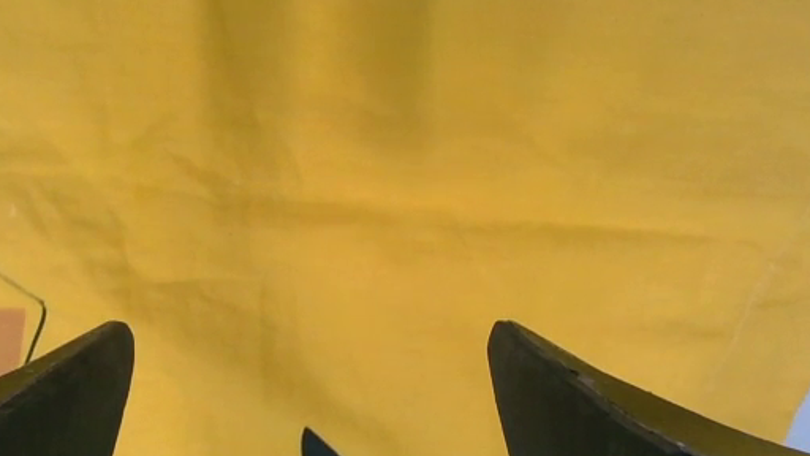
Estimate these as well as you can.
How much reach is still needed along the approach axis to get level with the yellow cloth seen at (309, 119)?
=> 3.5 inches
